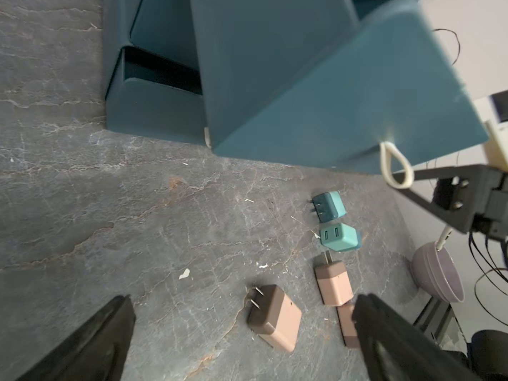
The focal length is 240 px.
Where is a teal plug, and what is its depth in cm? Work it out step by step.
Pixel: (339, 237)
Edges: (320, 240), (359, 234)
Span in the image = sqrt((359 - 320)^2 + (240 - 234)^2) = 39 px
Real span: about 5.7 cm
Distance from the camera = focal length * real span / span in the image = 240 * 5.7 / 39 = 35.1 cm
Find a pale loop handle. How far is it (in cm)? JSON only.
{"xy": [389, 151], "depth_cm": 12.1}
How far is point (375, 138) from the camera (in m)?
0.11
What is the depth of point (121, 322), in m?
0.09
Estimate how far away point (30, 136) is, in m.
0.18
